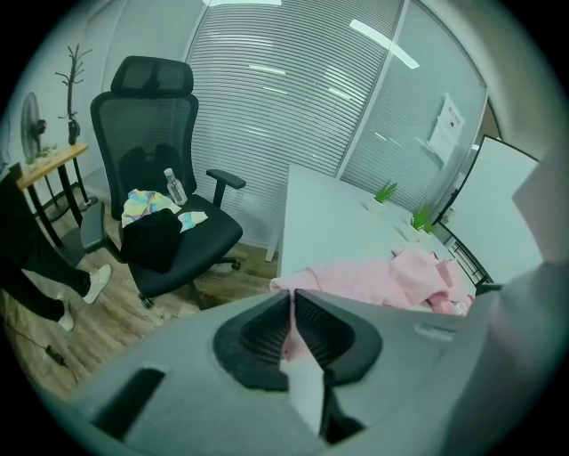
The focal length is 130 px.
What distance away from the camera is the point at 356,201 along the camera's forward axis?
0.486 meters

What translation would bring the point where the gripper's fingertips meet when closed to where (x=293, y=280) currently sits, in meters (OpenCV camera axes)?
(-0.003, 0.004, 0.024)

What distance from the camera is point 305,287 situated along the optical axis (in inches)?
5.23

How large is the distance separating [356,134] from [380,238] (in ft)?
2.137

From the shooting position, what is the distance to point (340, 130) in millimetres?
633

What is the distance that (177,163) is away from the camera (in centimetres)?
53.9

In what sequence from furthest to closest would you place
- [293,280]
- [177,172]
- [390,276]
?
[177,172], [390,276], [293,280]

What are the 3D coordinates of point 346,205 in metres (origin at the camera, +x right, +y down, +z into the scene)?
(0.182, -0.065, 0.404)

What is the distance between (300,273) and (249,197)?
2.743 feet

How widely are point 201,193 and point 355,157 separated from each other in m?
1.058

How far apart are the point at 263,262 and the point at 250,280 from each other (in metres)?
0.200

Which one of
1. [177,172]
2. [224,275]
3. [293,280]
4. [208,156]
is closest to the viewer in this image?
[293,280]

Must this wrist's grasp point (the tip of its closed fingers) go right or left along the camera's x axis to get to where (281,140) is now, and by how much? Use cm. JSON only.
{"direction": "left", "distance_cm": 4.9}

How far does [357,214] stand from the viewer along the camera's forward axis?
37.9 centimetres

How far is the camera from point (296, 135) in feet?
2.169

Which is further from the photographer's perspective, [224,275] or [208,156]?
[224,275]

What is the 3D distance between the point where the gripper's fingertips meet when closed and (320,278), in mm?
35

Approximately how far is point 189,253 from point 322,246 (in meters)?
0.498

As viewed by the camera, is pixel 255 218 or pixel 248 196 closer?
pixel 248 196

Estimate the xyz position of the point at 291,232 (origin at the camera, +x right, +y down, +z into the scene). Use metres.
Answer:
(0.004, 0.010, 0.215)

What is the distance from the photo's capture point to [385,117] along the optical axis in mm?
556

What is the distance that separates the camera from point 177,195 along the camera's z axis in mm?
590

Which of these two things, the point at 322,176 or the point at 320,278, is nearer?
the point at 320,278

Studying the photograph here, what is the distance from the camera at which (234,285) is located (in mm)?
853

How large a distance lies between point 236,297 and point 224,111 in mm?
1133

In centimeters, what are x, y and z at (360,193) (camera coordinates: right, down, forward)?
(36.6, -16.4, 62.9)

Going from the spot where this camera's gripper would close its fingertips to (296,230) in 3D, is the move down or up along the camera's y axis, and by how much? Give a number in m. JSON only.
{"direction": "up", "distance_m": 0.046}
